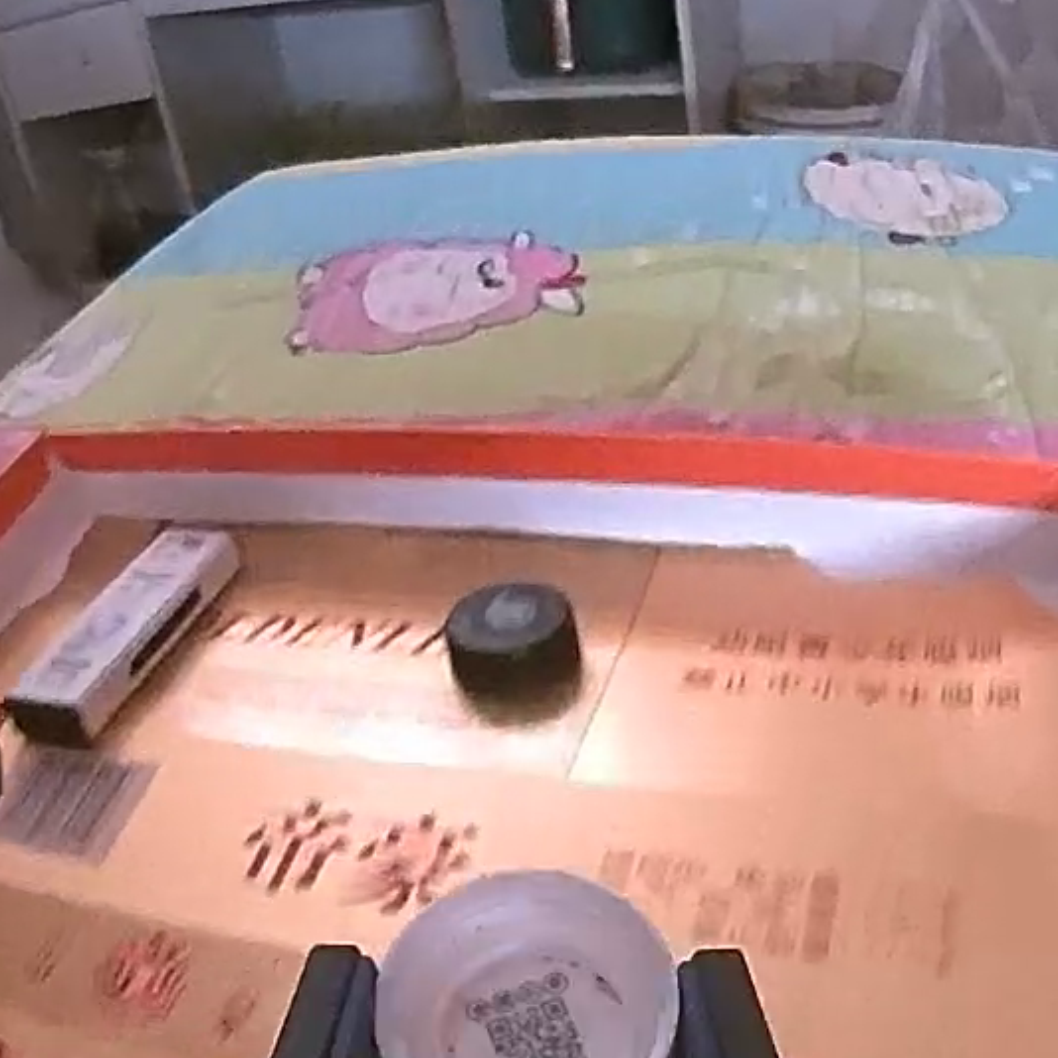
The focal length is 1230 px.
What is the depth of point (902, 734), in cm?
24.2
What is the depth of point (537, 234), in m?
0.485
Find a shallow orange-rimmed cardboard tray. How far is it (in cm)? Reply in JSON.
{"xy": [860, 743], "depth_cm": 24.2}
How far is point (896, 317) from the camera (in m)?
0.388
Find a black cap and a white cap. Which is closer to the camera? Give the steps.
Black cap: pixel (510, 636), depth ≈ 26.7 cm
White cap: pixel (531, 1003), depth ≈ 12.0 cm
Compare the depths: 12.0 < 26.7
Answer: white cap
